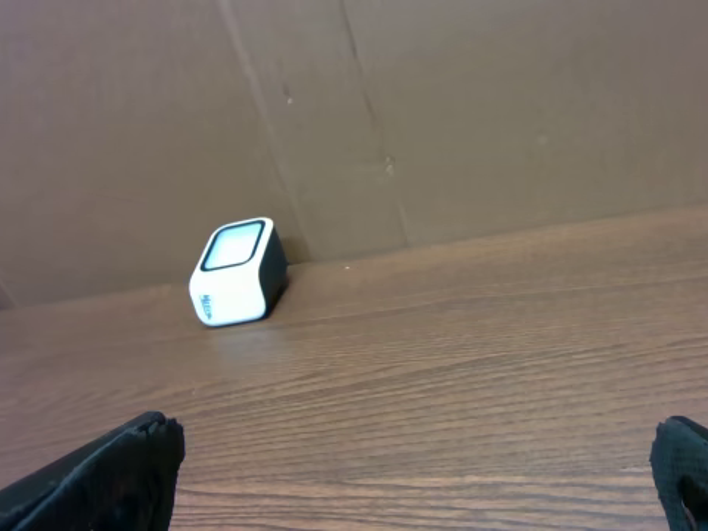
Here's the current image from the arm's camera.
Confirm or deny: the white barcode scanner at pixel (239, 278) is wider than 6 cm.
Yes.

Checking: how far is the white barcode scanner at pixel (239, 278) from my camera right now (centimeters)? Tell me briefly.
The camera sees the white barcode scanner at pixel (239, 278) at a depth of 54.9 cm.

